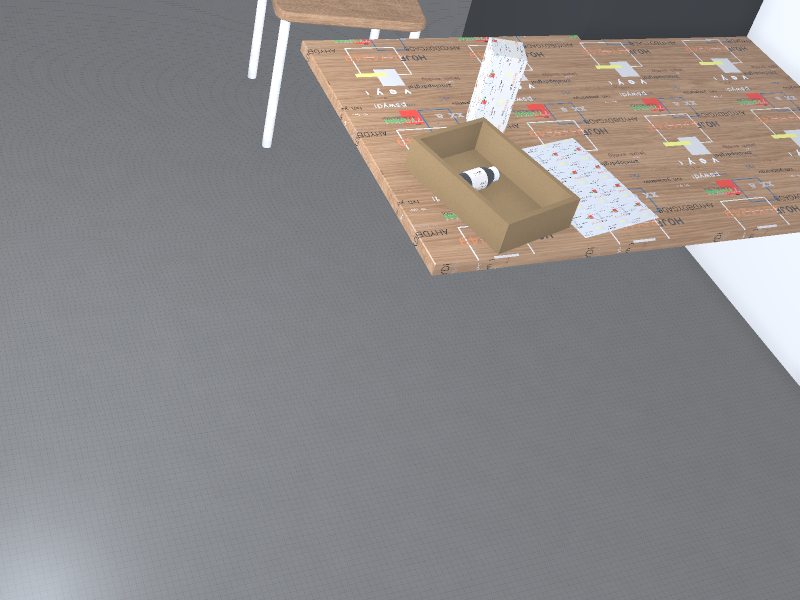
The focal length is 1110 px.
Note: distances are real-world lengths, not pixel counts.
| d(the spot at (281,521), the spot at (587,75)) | 1.31 metres |
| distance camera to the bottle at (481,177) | 2.25 metres |
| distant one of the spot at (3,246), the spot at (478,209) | the spot at (3,246) |
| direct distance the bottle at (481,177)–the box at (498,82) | 0.23 metres |
